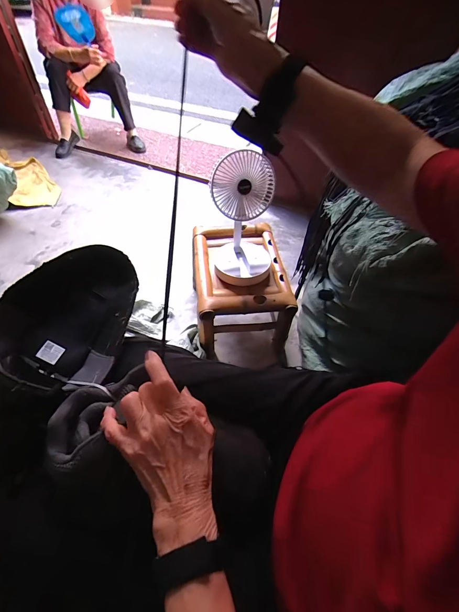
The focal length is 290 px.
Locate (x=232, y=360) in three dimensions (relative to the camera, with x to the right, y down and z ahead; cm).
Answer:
(1.0, 18.1, 97.5)

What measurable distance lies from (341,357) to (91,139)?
2465mm

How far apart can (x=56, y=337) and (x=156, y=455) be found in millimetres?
245

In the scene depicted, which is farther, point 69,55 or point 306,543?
point 69,55

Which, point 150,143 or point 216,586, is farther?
point 150,143

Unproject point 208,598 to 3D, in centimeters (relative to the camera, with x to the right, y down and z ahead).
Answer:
(-1.6, 22.1, 22.2)

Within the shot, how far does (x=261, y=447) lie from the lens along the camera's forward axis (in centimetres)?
35.6

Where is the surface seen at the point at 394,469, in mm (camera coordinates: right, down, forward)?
(140, 138, 247)

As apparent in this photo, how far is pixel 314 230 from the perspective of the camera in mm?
791

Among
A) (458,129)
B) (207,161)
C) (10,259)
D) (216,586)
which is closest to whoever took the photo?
(216,586)

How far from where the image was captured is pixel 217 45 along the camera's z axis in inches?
13.45

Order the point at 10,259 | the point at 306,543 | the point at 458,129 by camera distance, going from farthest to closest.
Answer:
1. the point at 10,259
2. the point at 458,129
3. the point at 306,543

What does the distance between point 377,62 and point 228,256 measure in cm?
75.6

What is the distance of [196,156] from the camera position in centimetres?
208.1

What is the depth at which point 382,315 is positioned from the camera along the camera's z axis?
0.681m

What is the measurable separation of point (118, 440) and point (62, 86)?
221.9 centimetres

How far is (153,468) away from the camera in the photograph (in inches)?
11.15

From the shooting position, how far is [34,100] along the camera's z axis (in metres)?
1.917

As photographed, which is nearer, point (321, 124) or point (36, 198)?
point (321, 124)

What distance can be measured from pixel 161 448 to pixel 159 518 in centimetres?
5.8

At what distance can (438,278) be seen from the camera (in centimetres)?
50.1

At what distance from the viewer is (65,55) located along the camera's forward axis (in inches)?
63.98

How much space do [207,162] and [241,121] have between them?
1.864 metres
